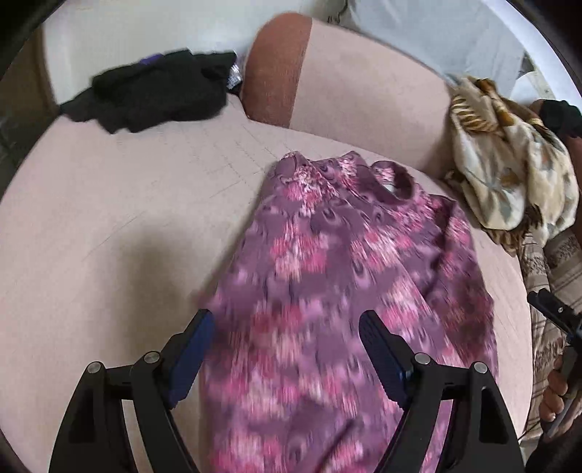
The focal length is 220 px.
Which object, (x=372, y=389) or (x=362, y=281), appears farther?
(x=362, y=281)

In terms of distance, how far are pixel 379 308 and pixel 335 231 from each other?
93mm

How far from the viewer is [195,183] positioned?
26.6cm

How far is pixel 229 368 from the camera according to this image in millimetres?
164

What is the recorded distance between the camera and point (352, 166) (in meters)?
0.286

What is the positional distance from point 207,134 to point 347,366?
37.5 cm

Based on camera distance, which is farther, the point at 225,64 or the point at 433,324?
the point at 225,64

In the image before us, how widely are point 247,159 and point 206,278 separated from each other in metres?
0.186

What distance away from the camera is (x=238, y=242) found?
243 millimetres

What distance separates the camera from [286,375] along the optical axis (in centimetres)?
16.8

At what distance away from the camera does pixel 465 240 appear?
279 mm

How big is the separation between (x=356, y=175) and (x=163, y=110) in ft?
1.083

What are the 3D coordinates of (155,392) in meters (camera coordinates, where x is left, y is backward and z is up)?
(0.044, -0.053, -0.047)

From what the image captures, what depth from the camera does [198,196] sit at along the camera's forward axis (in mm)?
259

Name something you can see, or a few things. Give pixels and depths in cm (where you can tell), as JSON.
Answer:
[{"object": "pale pink bed cover", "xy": [109, 237], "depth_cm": 20.9}, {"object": "cream flowered cloth", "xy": [509, 175]}]

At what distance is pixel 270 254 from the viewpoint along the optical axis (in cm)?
21.8

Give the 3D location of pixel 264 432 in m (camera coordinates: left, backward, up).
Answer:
(0.019, -0.143, -0.156)

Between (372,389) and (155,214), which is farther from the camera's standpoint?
(155,214)
